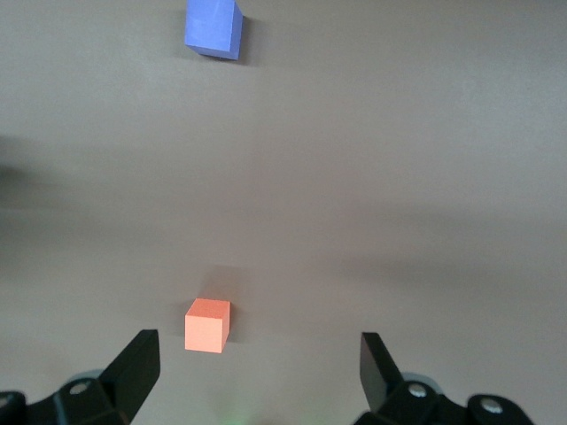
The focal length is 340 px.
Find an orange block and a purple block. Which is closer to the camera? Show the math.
Orange block: pixel (206, 323), depth ~ 54.6 cm
Purple block: pixel (214, 27), depth ~ 43.2 cm
Depths: 43.2 < 54.6
Closer to the camera: purple block
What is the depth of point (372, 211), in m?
0.544
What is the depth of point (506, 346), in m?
0.592
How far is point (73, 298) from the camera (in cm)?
60.8
